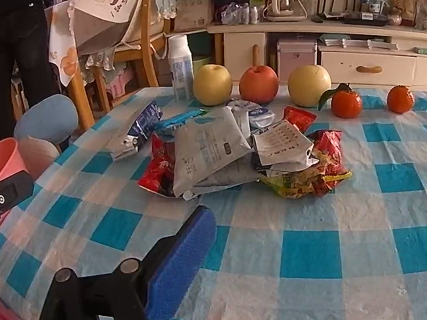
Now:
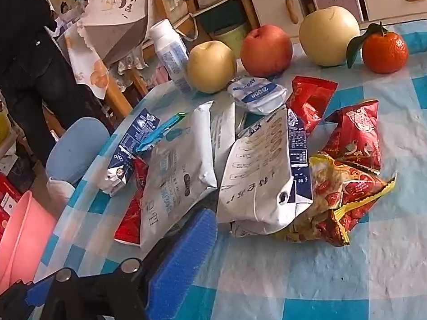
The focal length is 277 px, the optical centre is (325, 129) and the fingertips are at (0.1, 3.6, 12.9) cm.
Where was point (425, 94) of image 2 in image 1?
[370, 134]
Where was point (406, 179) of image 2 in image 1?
[357, 175]
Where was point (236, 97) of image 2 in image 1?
[239, 110]
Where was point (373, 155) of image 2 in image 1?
[338, 159]
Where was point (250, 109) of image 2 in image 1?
[250, 121]
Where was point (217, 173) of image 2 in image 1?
[248, 146]
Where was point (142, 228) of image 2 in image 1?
[177, 175]
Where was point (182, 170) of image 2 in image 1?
[222, 140]
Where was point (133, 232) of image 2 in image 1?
[153, 185]
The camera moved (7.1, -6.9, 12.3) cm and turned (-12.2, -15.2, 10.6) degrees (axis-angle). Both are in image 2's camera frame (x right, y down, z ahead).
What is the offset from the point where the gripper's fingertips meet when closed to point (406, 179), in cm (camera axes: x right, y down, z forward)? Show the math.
Same point in image 1: (357, 175)
Lens distortion: small
With the camera's turn undone = (357, 175) rotated by (12.2, 15.2, -10.6) degrees = (438, 103)
Disparity in y = 103 - 179 = -76 px
Pixels from centre = 103 - 129 = -26 px
Depth = (focal length * move down - pixels from centre * move ahead) / disparity = (277 * (-6.9) - (-26) * 12.3) / (-76) = (-1911.3 - (-319.8)) / (-76) = -1591.5 / (-76) = 20.9 cm
Right of the camera ≈ 6.4 cm
Down from the camera ≈ 4.0 cm
Offset = (right, down, depth) - fingertips = (6.4, 4.0, 20.9) - (0.1, 3.6, 12.9) = (6.3, 0.4, 8.0) cm
Would the fingertips close on that exact spot? no
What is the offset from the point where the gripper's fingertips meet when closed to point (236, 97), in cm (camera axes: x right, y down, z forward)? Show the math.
Same point in image 1: (239, 110)
Lens distortion: small
With the camera's turn undone = (239, 110) rotated by (12.2, 15.2, -10.6) degrees = (306, 61)
Disparity in x = 306 - 236 = 70 px
Pixels from centre = 306 - 325 = -19 px
Depth = (focal length * move right - pixels from centre * move ahead) / disparity = (277 * 7.1 - (-19) * 12.3) / 70 = (1966.7 - (-233.7)) / 70 = 2200.4 / 70 = 31.4 cm
Right of the camera ≈ -10.6 cm
Down from the camera ≈ -3.8 cm
Offset = (right, down, depth) - fingertips = (-10.6, -3.8, 31.4) - (0.1, 3.6, 12.9) = (-10.7, -7.4, 18.5) cm
Would the fingertips close on that exact spot? no
